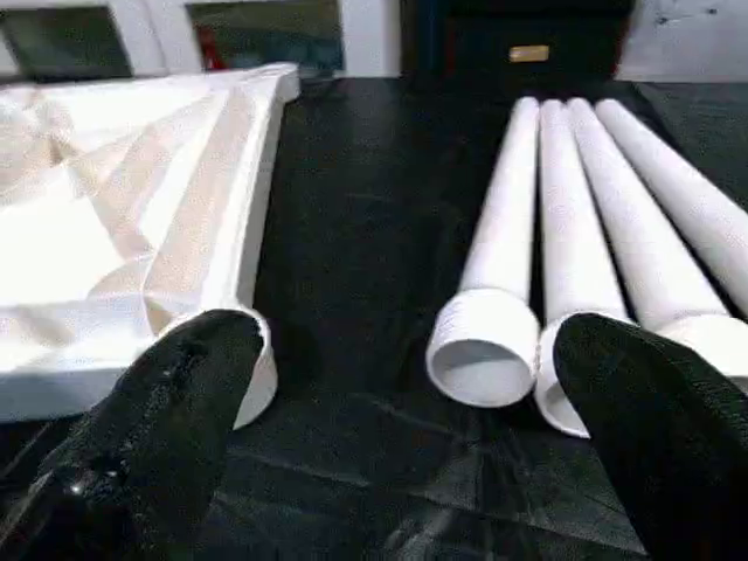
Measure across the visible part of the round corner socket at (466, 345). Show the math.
Physical size ≈ 5.0 cm
Opposite edges: (430, 342), (534, 352)
Apparent size = √((534 - 430)² + (352 - 342)²) = 104 px
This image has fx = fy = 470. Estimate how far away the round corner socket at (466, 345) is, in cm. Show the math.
Depth = focal length × physical size / apparent size = 470 × 5.0 / 104 = 22.6 cm
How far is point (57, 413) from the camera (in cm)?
26.3
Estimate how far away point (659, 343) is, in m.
0.076
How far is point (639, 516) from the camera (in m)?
0.076
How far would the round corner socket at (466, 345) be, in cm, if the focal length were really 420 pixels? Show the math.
Depth = focal length × physical size / apparent size = 420 × 5.0 / 104 = 20.2 cm
